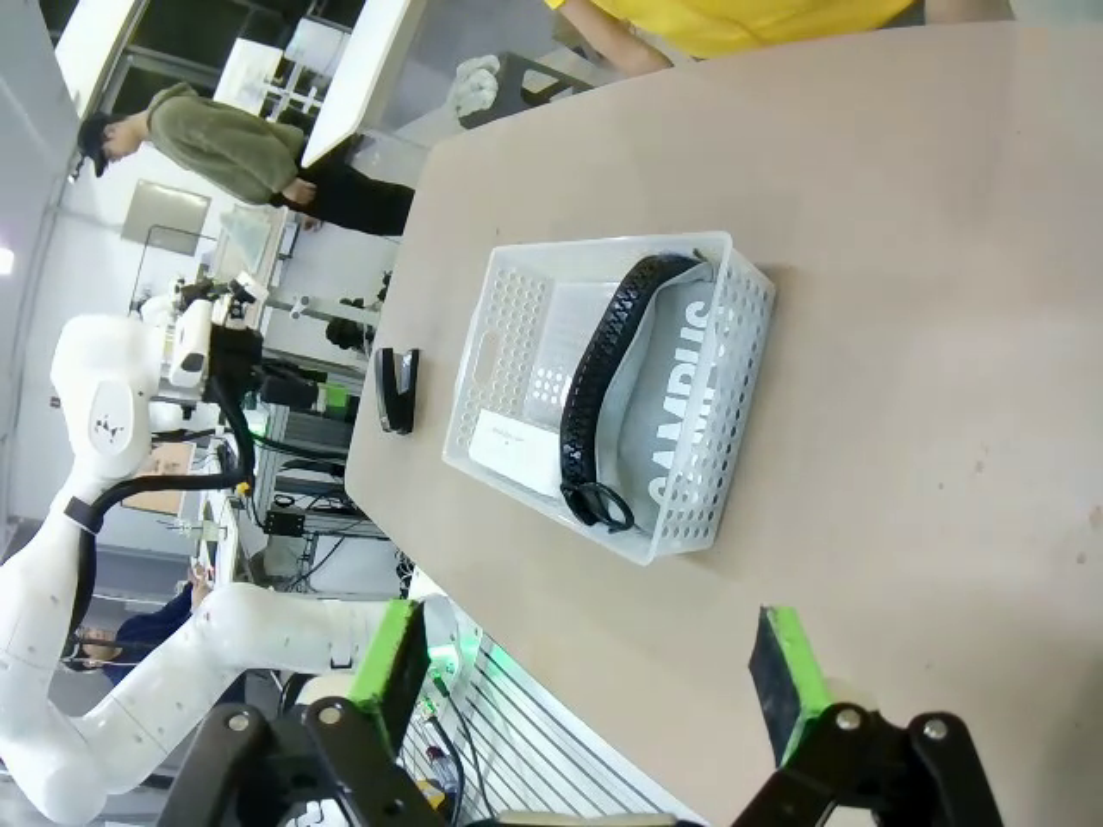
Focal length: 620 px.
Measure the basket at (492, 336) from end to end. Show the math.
Physical size ≈ 21.1 cm
Edges: (568, 526), (644, 236)
Apparent size = √((644 - 568)² + (526 - 236)²) = 300 px
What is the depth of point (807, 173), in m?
0.398
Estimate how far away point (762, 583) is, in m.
0.388
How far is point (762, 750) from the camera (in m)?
0.359
